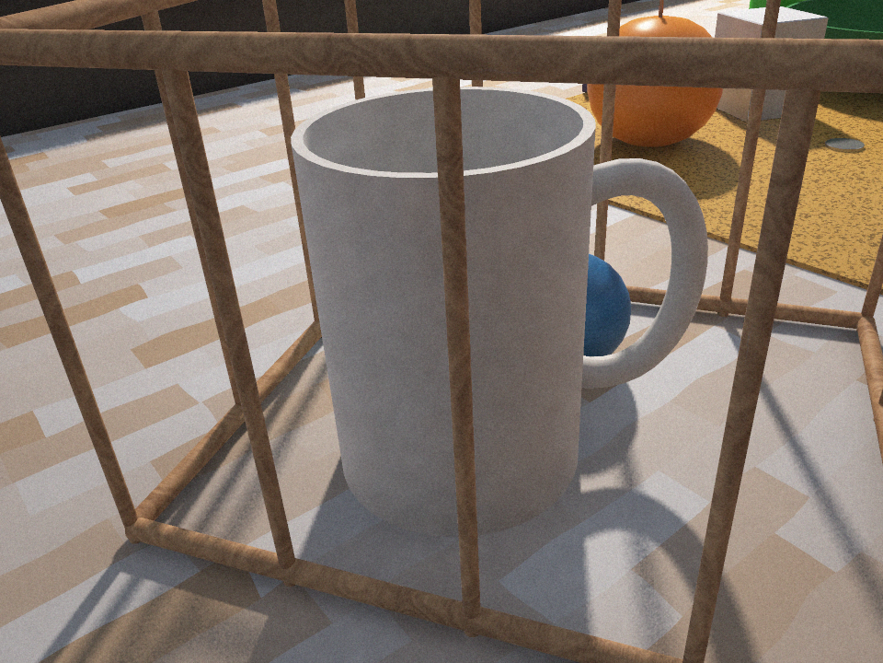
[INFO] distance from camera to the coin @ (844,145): 0.46m
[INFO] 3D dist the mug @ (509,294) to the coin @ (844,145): 0.38m
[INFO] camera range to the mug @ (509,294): 0.18m
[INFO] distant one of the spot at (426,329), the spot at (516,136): the spot at (516,136)
